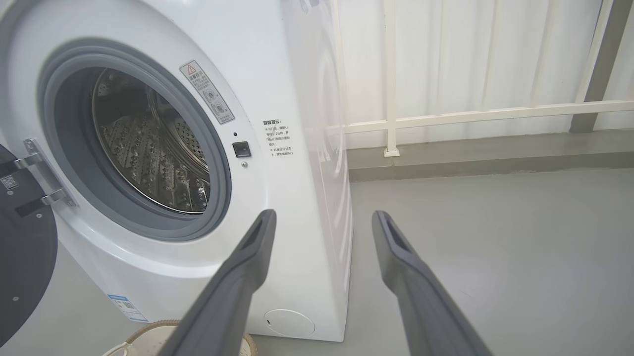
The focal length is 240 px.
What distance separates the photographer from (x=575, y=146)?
2.885 feet

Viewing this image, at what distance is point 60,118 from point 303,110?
385 millimetres

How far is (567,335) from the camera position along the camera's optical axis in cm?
41.8

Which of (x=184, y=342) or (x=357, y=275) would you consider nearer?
(x=184, y=342)

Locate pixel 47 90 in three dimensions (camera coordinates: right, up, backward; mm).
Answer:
(-373, 120, -322)

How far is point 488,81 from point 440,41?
23.8cm

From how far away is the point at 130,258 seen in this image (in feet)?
1.51

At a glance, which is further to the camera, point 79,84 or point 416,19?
point 416,19

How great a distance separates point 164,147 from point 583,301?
3.421 feet

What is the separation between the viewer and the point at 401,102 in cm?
102.1

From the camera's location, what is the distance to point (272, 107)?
0.26 m

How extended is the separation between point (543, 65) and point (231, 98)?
1.12 metres

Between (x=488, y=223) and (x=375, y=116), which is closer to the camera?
(x=488, y=223)

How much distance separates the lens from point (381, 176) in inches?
40.45

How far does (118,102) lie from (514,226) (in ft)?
3.42

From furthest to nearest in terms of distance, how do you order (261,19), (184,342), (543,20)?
(543,20) → (261,19) → (184,342)

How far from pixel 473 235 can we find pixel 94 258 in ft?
3.00

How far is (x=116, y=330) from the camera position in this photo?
23.28 inches

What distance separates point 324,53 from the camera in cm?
41.2

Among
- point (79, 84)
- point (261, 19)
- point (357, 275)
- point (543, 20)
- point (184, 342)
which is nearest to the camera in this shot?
point (184, 342)

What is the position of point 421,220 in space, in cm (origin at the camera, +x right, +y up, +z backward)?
(34.1, -14.2, -77.8)

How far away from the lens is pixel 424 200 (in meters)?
0.86

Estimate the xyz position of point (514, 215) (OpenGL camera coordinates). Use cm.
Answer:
(60.5, -11.8, -72.0)
